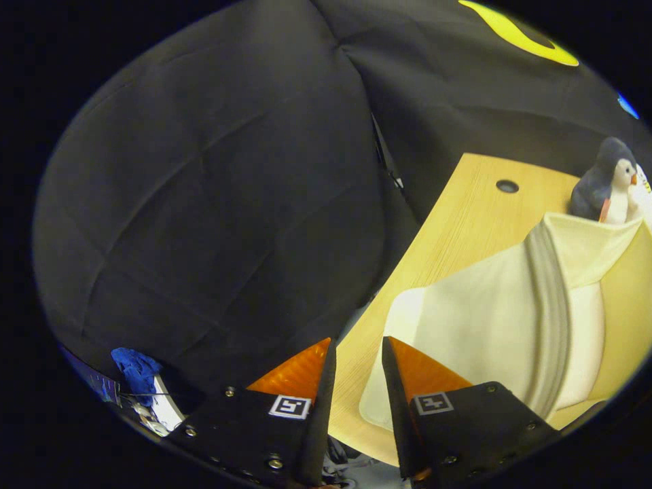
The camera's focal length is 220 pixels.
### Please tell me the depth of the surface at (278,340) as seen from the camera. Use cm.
About 72.1 cm

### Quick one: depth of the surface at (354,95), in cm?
About 56.4 cm

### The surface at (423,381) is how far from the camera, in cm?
About 7.8 cm

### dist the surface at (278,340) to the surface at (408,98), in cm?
About 105.1 cm

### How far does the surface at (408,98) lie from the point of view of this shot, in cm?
About 53.7 cm

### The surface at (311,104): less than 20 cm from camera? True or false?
False

